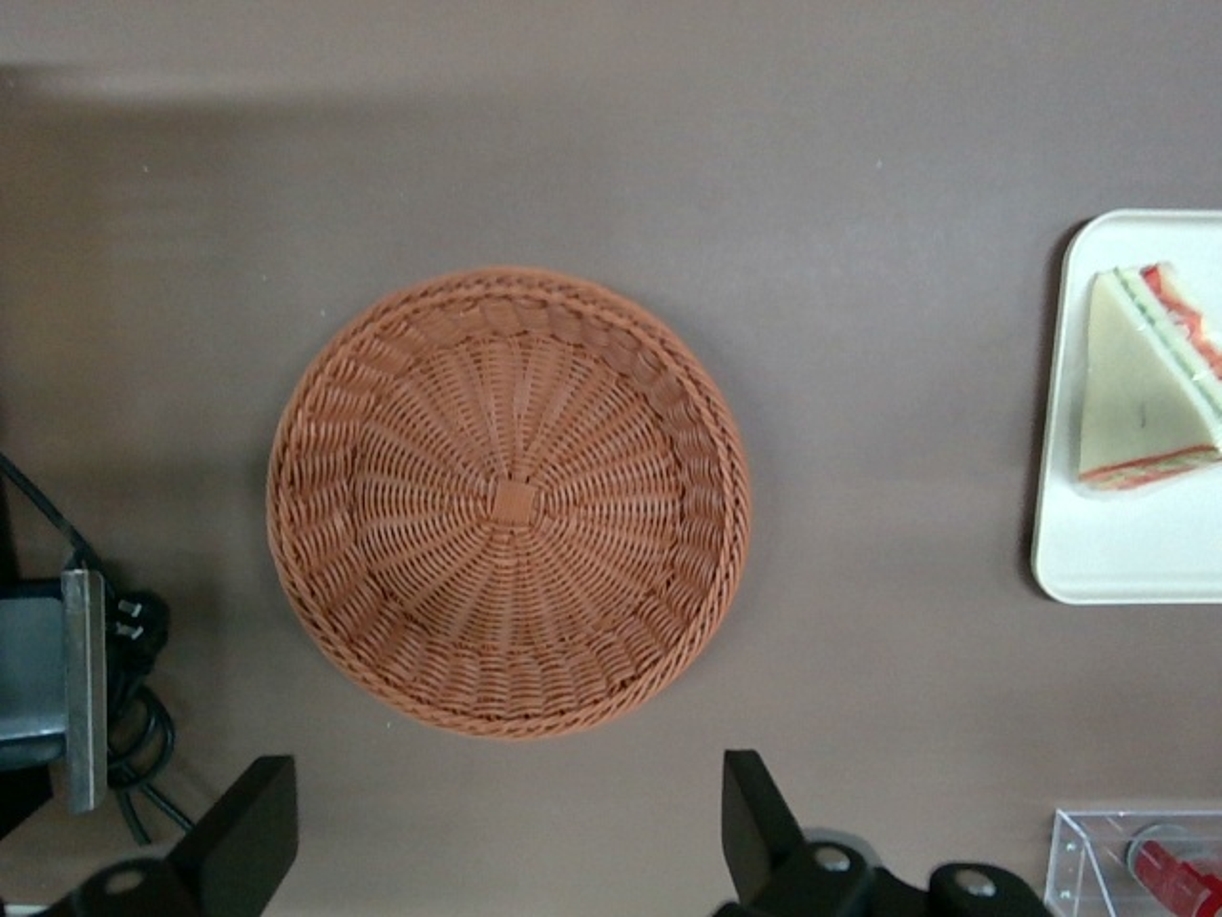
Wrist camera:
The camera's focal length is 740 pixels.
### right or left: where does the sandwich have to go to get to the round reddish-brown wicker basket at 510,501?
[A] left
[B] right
[A]

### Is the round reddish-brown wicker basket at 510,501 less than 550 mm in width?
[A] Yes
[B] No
[A]

